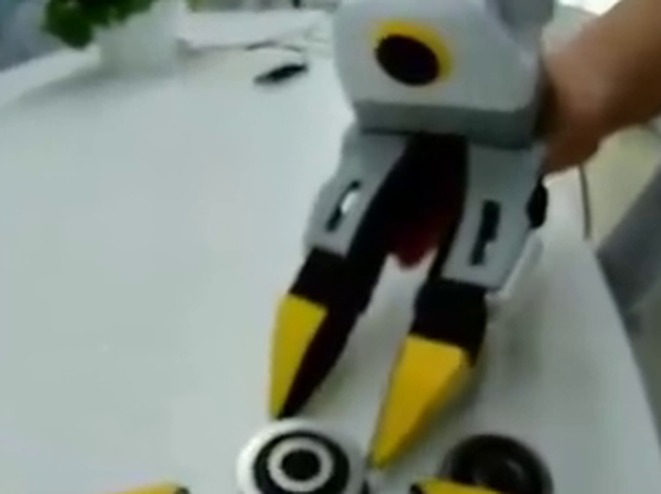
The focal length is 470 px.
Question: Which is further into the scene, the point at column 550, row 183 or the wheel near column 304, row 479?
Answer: the point at column 550, row 183

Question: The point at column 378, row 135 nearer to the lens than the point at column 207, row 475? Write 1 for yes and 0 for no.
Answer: 0

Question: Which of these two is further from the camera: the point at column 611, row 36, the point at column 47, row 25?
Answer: the point at column 47, row 25

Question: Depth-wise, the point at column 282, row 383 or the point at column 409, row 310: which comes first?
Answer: the point at column 282, row 383

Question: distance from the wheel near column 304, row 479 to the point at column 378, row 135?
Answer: around 14.2 centimetres

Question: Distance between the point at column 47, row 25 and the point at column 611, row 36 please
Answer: around 75.1 centimetres

